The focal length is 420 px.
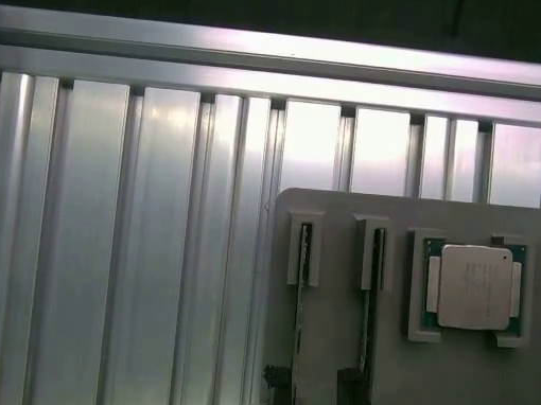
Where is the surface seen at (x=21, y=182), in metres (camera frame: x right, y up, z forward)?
(-0.137, 0.011, 0.238)

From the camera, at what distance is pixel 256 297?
0.230 meters

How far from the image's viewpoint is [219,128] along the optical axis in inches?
9.41

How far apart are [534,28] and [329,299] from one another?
1.242 metres

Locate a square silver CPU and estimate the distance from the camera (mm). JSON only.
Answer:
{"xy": [471, 286], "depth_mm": 206}

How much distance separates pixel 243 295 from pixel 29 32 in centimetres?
18.9

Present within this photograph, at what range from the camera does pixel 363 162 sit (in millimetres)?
234

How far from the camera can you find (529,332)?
205mm

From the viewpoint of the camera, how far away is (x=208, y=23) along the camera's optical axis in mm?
1115

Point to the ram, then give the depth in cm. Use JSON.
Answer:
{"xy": [301, 315], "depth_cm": 21.9}

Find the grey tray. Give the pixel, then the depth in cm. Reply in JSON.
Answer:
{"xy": [465, 388], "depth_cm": 21.4}

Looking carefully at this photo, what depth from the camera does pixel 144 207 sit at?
0.772 ft

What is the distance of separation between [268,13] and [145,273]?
40.78 inches

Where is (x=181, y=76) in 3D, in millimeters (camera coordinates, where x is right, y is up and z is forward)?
(-49, 70, 241)

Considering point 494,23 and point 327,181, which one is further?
point 494,23

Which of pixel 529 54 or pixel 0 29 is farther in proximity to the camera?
pixel 529 54

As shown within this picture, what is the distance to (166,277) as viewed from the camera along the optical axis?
232 mm

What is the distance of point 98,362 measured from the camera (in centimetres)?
22.8

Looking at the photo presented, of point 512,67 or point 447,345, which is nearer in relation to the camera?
point 447,345

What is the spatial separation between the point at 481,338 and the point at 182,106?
0.208m
